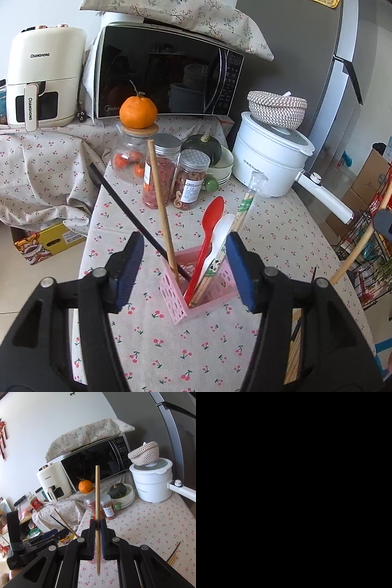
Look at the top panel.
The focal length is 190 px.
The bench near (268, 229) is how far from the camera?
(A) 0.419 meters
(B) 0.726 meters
A
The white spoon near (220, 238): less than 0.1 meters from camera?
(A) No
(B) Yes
A
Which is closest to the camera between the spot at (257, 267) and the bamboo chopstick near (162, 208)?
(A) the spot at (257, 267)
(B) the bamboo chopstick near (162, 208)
A
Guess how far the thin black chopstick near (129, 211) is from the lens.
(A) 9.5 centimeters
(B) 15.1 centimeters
B
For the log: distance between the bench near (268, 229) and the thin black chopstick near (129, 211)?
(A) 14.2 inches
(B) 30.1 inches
A
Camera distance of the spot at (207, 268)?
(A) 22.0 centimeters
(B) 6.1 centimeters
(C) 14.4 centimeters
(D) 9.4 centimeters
A
